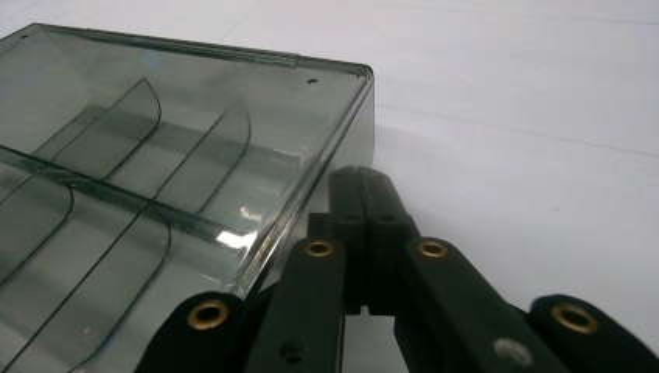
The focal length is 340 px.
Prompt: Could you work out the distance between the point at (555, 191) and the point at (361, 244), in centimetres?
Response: 10.0

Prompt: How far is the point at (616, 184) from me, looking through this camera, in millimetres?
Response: 133

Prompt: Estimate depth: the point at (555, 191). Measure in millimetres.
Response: 134

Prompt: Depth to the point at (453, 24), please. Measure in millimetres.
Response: 215

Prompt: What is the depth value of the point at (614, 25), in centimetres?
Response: 19.4

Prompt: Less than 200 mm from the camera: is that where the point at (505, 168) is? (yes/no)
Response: Yes.

